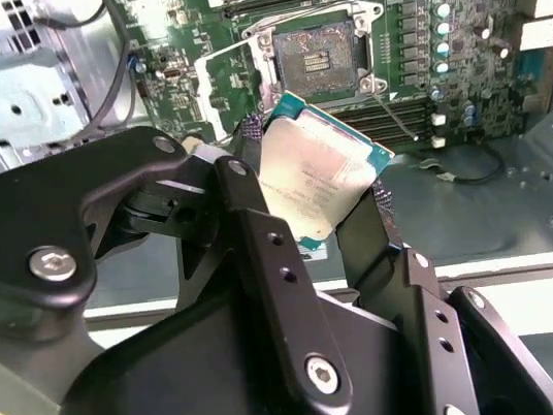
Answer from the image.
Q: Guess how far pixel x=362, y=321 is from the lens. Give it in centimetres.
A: Depth: 8.8cm.
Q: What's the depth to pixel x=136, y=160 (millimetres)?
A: That's 92mm.
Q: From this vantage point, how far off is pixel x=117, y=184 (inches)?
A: The depth is 3.3in.
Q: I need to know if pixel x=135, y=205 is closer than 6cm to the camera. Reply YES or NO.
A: NO
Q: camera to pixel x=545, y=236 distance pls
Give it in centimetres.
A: Pixel x=545, y=236 sits about 23.6cm away.
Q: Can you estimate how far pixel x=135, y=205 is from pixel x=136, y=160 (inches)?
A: It's about 0.5in.
